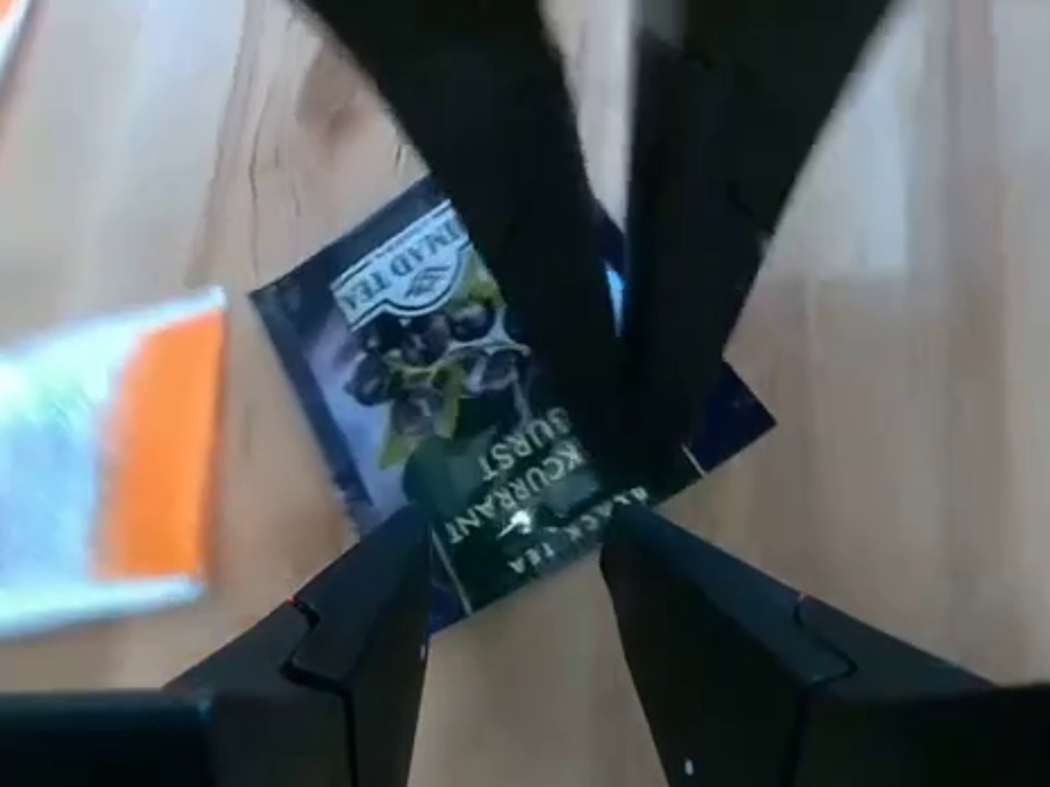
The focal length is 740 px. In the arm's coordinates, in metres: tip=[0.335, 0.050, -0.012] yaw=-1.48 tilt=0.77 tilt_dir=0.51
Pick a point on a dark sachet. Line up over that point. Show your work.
Dark sachet: at (437, 419)
Going straight down, the gripper lands at: (533, 535)
Gap right in the image ≈ -0.012 m
Gap up in the image ≈ 0.017 m
Image right, in the arm's axes = (cos(yaw), sin(yaw)) = (cos(-1.48), sin(-1.48)) = (0.091, -0.996)
Image up, in the arm's axes = (-sin(yaw), cos(yaw)) = (0.996, 0.091)
Move = gap right * image right + gap up * image up = -0.012 * (0.091, -0.996) + 0.017 * (0.996, 0.091) = (0.016, 0.013) m
New position = tip + move = (0.335, 0.050) + (0.016, 0.013) = (0.351, 0.063) m
Distance to move = sqrt(0.016^2 + 0.013^2) = 0.021 m
Lined up before moving (within 0.02 m)? 0.021 >= 0.02, so no
